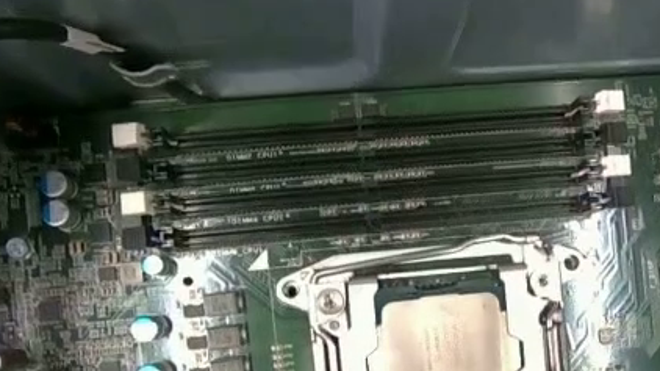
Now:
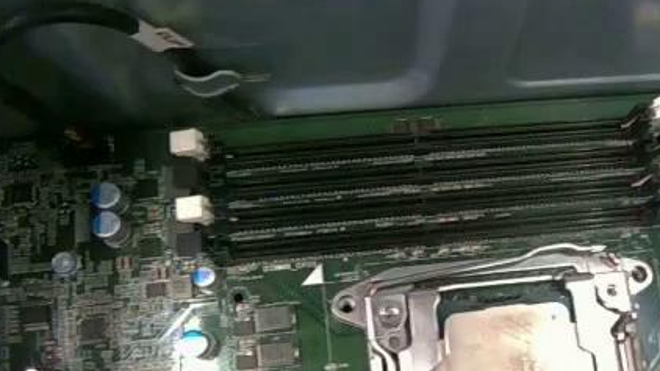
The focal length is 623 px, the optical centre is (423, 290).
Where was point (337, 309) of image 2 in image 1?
[281, 293]
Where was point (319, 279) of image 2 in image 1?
[265, 264]
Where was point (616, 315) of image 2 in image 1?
[546, 303]
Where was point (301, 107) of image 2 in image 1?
[247, 89]
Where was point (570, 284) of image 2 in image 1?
[503, 273]
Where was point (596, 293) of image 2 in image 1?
[528, 283]
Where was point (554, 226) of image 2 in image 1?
[493, 214]
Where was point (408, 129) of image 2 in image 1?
[353, 114]
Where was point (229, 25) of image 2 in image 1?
[160, 29]
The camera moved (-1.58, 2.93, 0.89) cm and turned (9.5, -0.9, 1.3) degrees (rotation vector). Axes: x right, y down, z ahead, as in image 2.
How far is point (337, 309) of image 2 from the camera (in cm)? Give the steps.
Same point in image 1: (281, 293)
Lens distortion: small
With the camera's turn undone = (281, 293) rotated by (-9.5, 0.9, -1.3) degrees = (291, 400)
Shift in y = 400 - 309 = 91 px
Pixels from centre = 400 - 290 = 110 px
Depth = (focal length * move down - pixels from centre * move ahead) / shift = (623 * 2.93 - 110 * 0.89) / 91 = (1825.39 - 97.9) / 91 = 1727.49 / 91 = 19.0 cm
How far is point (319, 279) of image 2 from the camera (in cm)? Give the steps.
Same point in image 1: (265, 264)
Lens distortion: small
With the camera's turn undone = (265, 264) rotated by (-9.5, 0.9, -1.3) degrees = (275, 371)
Shift in y = 371 - 279 = 92 px
Pixels from centre = 371 - 290 = 81 px
Depth = (focal length * move down - pixels from centre * move ahead) / shift = (623 * 2.93 - 81 * 0.89) / 92 = (1825.39 - 72.09) / 92 = 1753.3 / 92 = 19.1 cm
